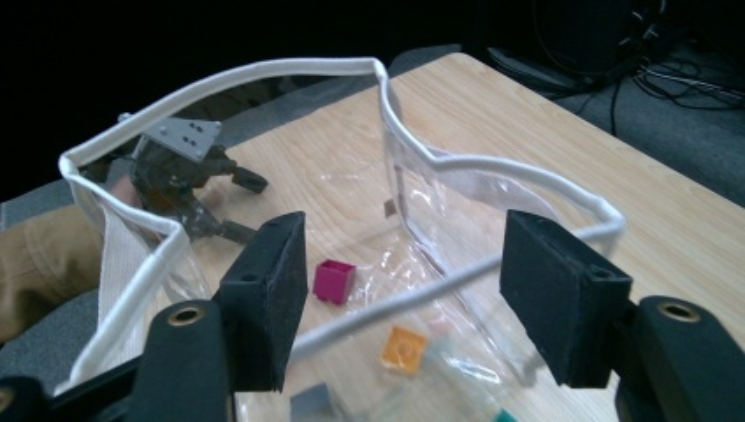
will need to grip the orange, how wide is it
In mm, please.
31 mm
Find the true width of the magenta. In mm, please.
35 mm
